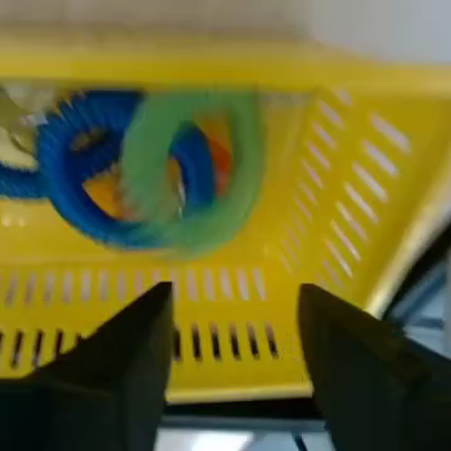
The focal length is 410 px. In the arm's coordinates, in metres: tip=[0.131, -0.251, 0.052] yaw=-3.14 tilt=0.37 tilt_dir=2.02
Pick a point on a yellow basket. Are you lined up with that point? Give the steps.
Yellow basket: at (392, 238)
Going straight down, the gripper lands at: (212, 235)
Error right in the picture ≈ 0.040 m
Error up in the picture ≈ 0.018 m
Picture right, in the arm's axes = (cos(yaw), sin(yaw)) = (cos(-3.14), sin(-3.14)) = (-1.000, -0.002)
Picture up, in the arm's axes = (-sin(yaw), cos(yaw)) = (0.002, -1.000)
Move = error right × picture right + error up × picture up = 0.040 × (-1.000, -0.002) + 0.018 × (0.002, -1.000) = (-0.040, -0.018) m
Goal = tip + move = (0.131, -0.251) + (-0.040, -0.018) = (0.091, -0.269) m
Length of the move = √((-0.040)² + (-0.018)²) = 0.044 m
Lined up (within 0.02 m)? 0.044 ≥ 0.02, so no
